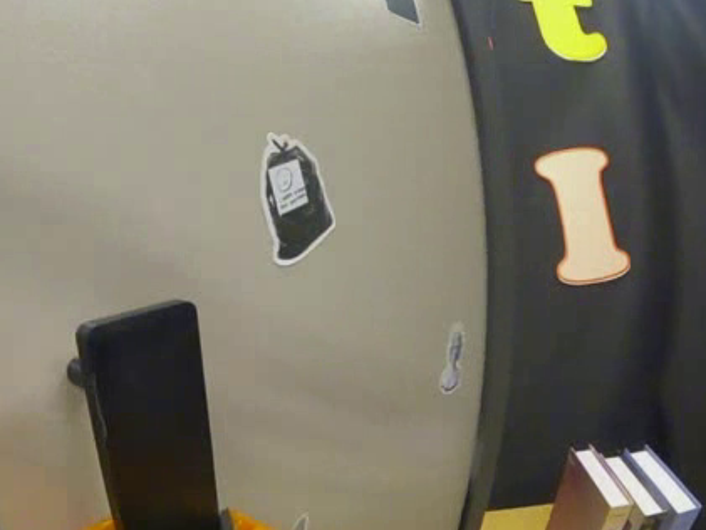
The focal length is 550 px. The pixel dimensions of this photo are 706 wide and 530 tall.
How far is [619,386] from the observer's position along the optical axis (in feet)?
3.550

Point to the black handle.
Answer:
[158, 483]

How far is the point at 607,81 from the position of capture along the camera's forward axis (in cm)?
110.4

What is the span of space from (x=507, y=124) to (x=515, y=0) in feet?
1.211

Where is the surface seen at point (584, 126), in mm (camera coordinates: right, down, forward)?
(532, -341, 1111)

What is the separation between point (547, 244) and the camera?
1.117m

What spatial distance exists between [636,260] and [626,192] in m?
0.164

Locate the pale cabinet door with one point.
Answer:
(175,131)

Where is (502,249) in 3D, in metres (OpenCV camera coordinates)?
(0.108, -0.013, 0.384)

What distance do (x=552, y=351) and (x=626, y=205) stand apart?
388 mm

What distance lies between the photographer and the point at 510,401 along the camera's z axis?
43.93 inches

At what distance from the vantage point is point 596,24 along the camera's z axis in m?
1.106

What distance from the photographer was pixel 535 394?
111.0cm

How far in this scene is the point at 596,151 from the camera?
1106 millimetres

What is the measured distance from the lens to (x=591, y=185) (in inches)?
43.55
